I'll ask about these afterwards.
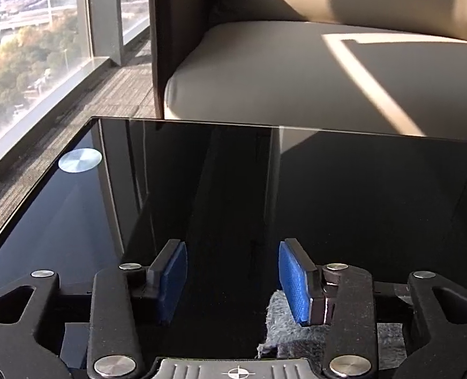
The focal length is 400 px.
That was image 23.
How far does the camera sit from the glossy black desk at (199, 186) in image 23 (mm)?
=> Approx. 296 millimetres
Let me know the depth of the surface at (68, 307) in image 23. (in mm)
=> Approx. 91 millimetres
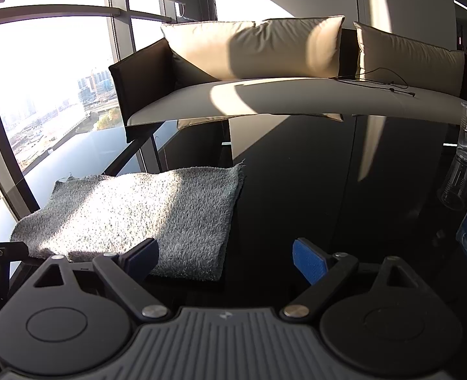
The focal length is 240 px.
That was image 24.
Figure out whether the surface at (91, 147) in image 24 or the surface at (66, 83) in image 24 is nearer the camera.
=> The surface at (91, 147) in image 24
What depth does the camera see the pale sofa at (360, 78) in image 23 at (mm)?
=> Approx. 644 millimetres
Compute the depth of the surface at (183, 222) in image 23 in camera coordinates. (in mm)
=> Approx. 262 millimetres
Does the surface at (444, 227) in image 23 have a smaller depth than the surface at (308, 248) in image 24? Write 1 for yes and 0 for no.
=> 0
